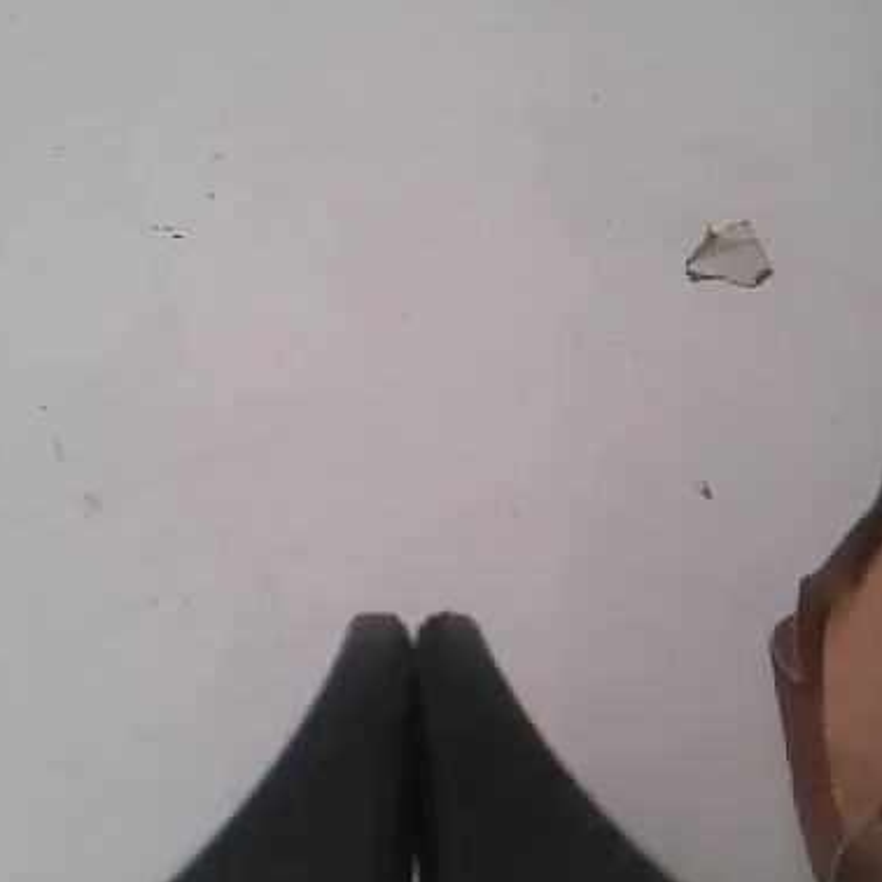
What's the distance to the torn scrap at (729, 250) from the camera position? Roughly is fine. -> Around 29 cm
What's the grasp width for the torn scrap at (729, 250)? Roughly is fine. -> Around 2 cm
